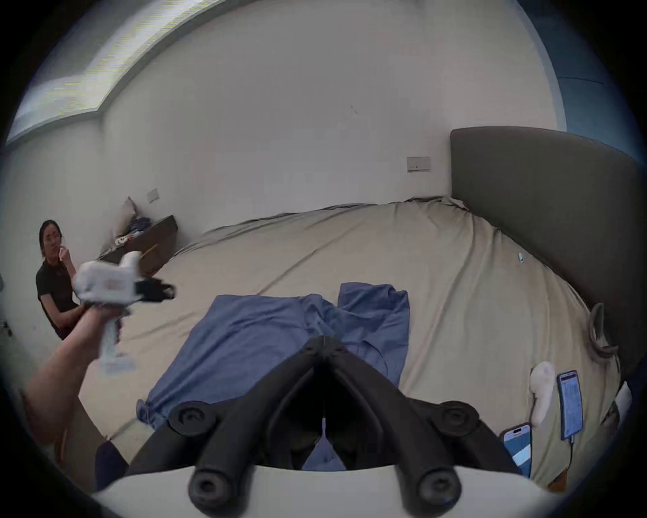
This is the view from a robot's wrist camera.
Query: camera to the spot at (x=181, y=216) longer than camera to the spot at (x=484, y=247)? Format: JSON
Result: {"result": true}
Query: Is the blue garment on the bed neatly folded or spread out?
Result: Spread out and wrinkled
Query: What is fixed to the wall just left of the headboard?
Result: It is a wall socket or switch plate.
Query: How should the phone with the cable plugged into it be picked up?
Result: Grip it gently by its long edges and take care not to tug the cable.
